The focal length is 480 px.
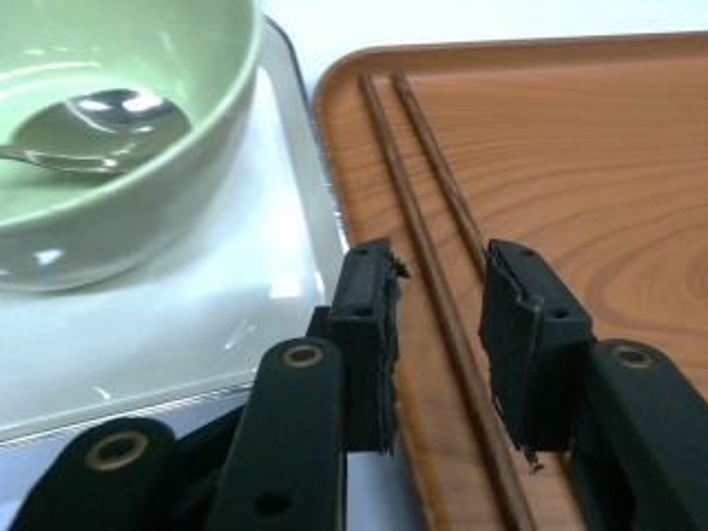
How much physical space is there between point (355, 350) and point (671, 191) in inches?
7.13

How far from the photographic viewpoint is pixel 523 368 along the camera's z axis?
0.077 m

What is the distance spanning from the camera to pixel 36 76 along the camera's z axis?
6.53 inches

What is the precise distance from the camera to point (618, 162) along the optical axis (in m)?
0.194

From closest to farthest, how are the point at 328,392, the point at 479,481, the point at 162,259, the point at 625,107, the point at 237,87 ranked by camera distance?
1. the point at 328,392
2. the point at 237,87
3. the point at 479,481
4. the point at 162,259
5. the point at 625,107

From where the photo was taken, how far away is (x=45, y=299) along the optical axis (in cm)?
14.7

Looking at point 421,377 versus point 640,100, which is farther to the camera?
point 640,100

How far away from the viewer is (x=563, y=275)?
167 mm

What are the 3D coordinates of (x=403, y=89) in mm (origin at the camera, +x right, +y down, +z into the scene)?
(21, -72, 195)

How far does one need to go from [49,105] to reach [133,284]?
0.059m

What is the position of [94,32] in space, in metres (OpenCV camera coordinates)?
(-0.084, -0.076, 0.163)

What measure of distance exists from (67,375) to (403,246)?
10.6cm

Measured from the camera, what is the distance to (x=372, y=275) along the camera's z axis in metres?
0.089

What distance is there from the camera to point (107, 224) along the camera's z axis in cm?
10.2

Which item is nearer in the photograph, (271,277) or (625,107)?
(271,277)

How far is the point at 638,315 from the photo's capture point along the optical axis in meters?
0.163

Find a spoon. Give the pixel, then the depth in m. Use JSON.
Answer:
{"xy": [78, 127], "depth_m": 0.152}

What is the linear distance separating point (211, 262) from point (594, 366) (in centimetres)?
12.2

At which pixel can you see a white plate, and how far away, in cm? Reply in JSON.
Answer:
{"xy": [144, 332], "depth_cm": 14.6}
